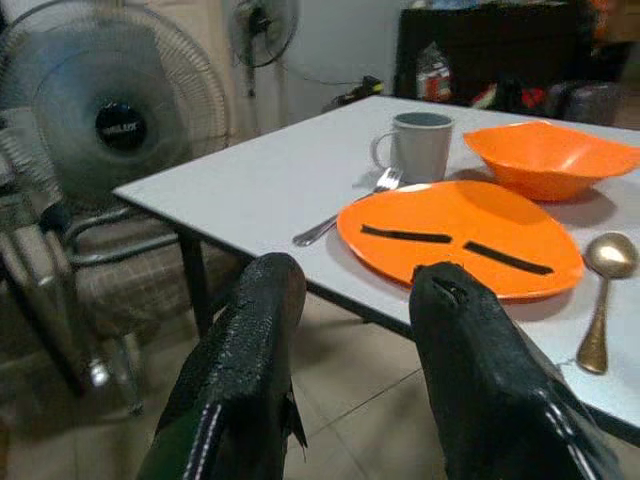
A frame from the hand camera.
What distance separates the gold spoon at pixel column 600, row 301 from the camera? Round it.
=> 34 cm
Depth estimate for the silver fork at pixel column 317, row 232, please. Round it.
=> 44 cm
From the chair at pixel column 101, row 270, how far is the silver fork at pixel column 317, row 232? Round it.
=> 64 cm
